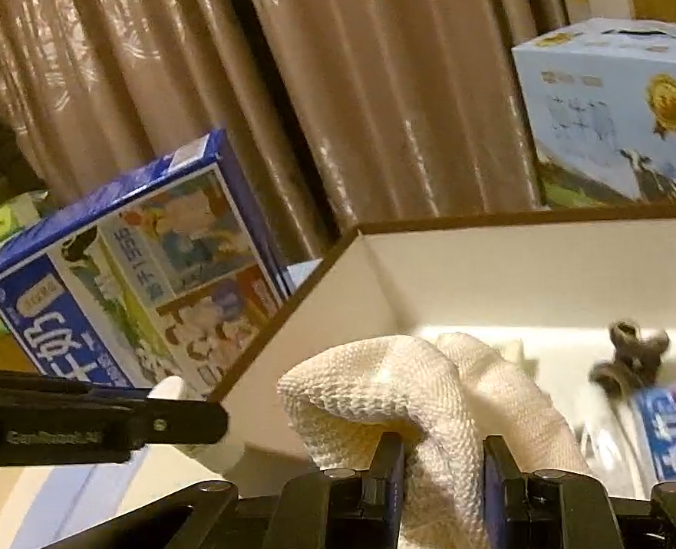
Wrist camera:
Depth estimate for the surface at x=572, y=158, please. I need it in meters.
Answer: 0.54 m.
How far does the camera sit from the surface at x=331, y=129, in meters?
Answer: 1.57 m.
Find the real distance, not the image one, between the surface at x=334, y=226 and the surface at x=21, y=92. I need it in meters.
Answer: 1.24 m.
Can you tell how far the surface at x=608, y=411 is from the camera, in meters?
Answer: 0.34 m.
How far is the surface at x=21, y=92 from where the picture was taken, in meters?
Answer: 1.75 m.
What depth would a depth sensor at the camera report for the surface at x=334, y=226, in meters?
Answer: 1.77 m.
